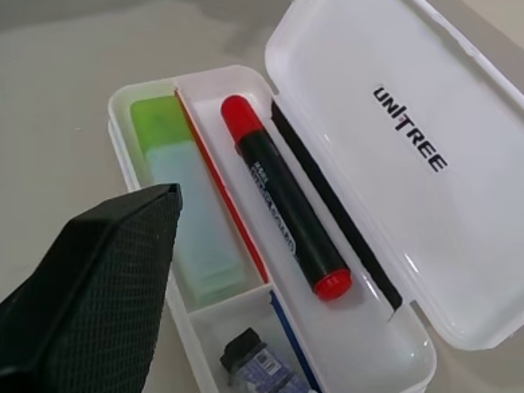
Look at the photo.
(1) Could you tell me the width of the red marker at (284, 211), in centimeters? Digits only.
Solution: 1.8
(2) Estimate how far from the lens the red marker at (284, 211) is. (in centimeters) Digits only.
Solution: 25.5
